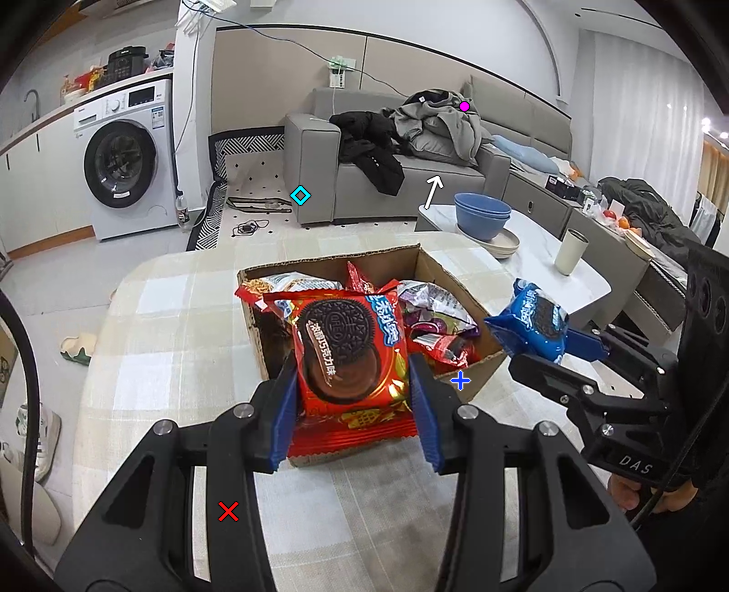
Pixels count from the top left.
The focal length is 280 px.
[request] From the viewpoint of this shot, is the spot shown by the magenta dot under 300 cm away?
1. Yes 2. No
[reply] 1. Yes
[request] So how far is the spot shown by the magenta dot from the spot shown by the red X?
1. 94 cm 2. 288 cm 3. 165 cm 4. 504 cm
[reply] 2. 288 cm
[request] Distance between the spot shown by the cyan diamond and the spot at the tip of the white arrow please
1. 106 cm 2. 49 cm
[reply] 1. 106 cm
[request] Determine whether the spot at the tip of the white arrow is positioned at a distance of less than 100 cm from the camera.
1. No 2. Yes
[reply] 1. No
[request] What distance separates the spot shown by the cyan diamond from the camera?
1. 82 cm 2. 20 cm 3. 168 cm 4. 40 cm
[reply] 3. 168 cm
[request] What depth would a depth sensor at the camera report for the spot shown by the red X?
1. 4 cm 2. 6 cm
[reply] 1. 4 cm
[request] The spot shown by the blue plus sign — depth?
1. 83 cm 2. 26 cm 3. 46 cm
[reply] 2. 26 cm
